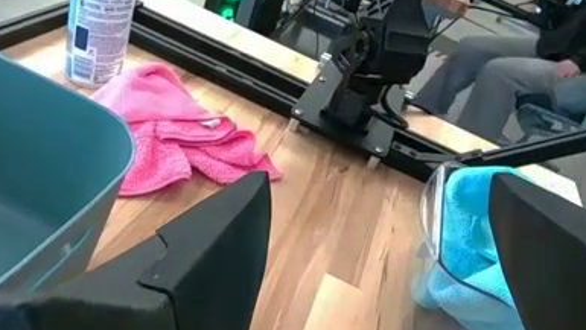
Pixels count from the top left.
Fingertips to the pink towel at (191, 139), what's the distance? 40.7 centimeters
Fingertips to the light blue towel at (461, 288), what's the distance? 29.0 centimeters
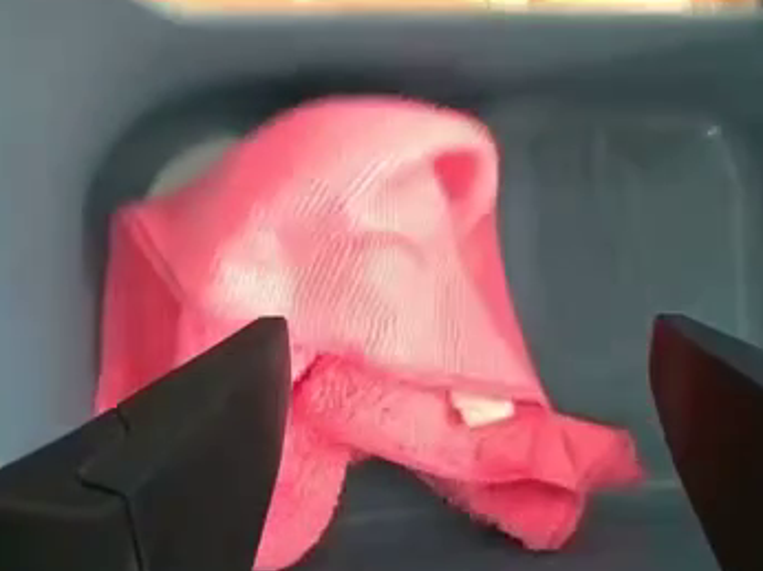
Fingertips to the pink towel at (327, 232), what's the distance? 9.8 centimeters
